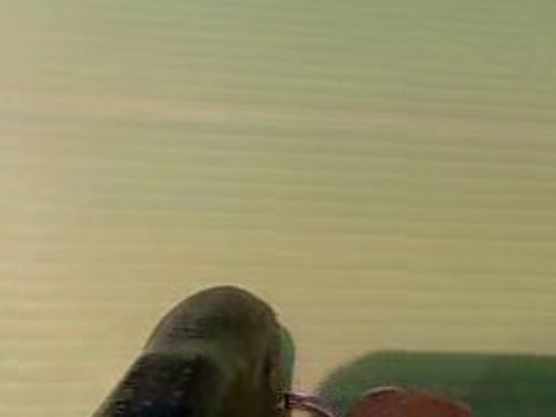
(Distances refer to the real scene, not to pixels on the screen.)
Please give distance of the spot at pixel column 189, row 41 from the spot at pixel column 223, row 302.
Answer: About 5.0 cm.
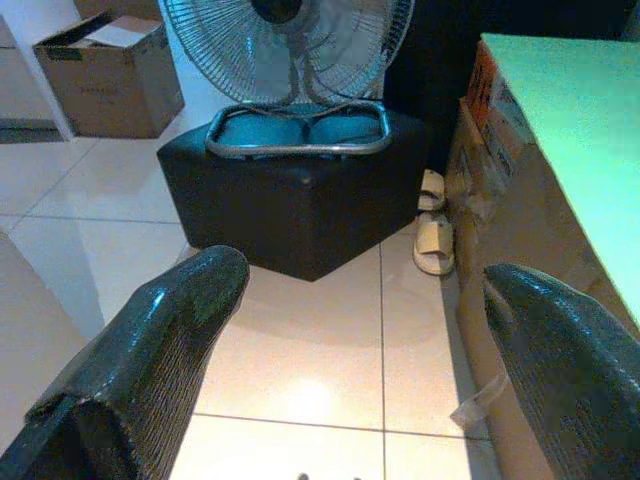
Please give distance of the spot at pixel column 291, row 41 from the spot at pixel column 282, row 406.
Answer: About 71.6 cm.
